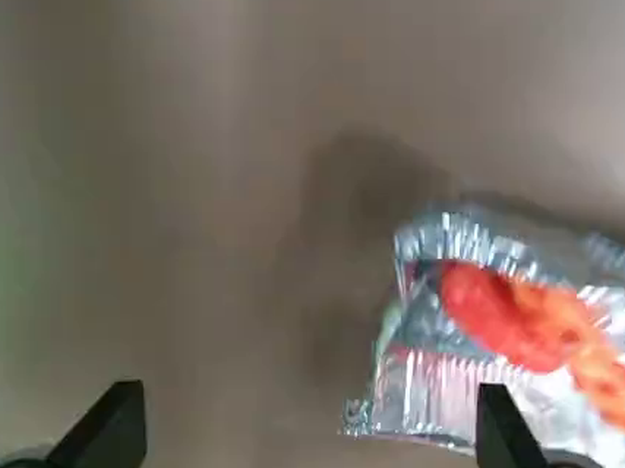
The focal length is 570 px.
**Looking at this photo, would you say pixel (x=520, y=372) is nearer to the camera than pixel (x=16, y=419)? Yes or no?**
Yes

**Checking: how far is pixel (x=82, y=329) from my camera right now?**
13.4 inches

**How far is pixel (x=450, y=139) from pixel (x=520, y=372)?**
5.5 inches

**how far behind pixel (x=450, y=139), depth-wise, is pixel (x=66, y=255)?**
2.9 inches

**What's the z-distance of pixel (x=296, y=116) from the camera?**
8.6 inches

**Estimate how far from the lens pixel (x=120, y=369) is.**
14.5 inches

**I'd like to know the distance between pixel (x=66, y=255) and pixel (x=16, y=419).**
8.3 inches

